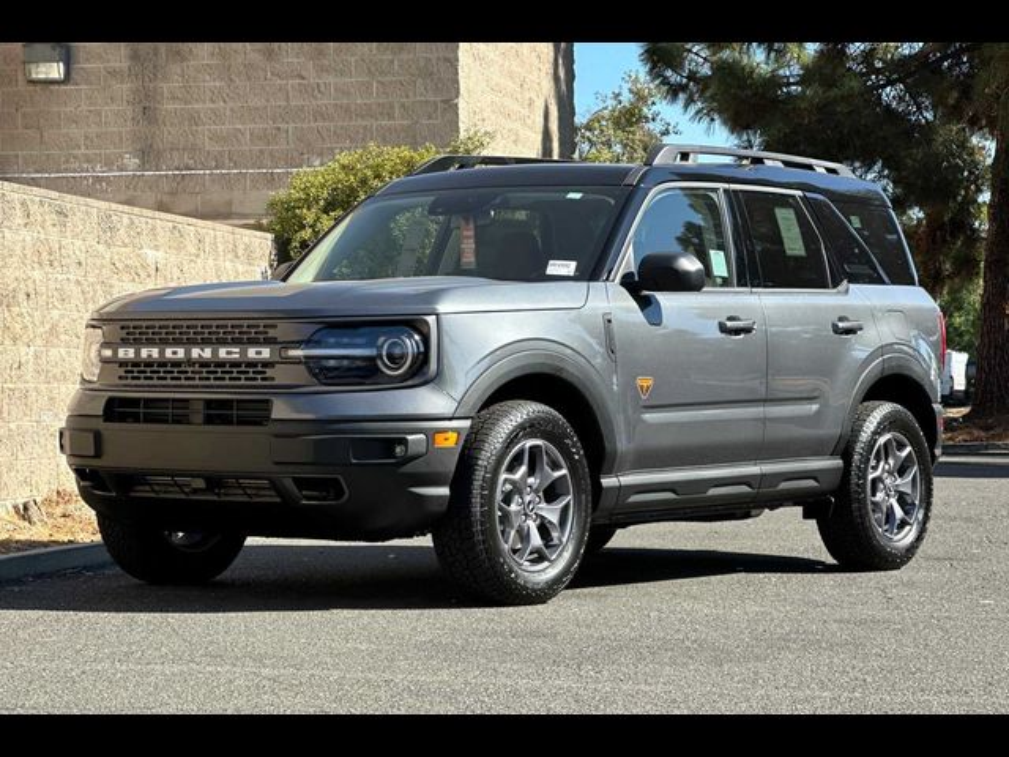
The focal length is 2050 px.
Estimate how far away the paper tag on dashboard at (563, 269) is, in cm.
971.9
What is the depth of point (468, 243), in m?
10.05
